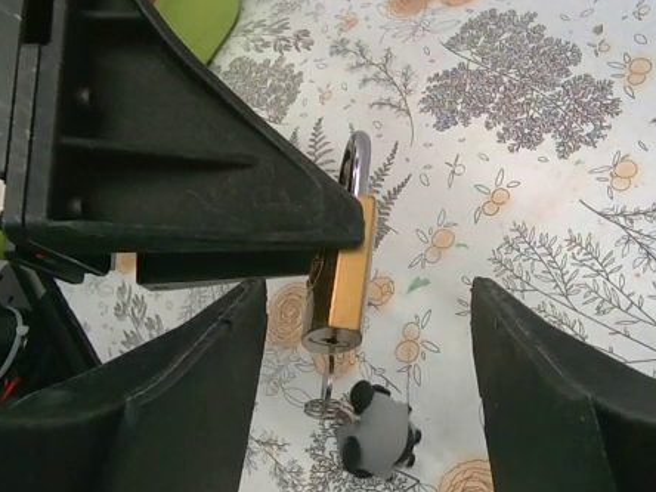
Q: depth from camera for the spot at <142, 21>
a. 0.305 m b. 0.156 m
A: b.
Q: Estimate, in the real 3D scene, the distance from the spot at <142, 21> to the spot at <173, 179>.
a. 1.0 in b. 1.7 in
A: b.
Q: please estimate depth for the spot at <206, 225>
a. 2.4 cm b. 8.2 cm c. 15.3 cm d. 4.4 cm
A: c.
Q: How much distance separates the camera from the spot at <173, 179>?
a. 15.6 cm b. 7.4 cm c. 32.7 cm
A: a.
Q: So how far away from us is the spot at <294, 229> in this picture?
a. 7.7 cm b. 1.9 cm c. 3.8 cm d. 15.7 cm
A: d.
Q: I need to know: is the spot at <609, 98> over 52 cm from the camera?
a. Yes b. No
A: b.
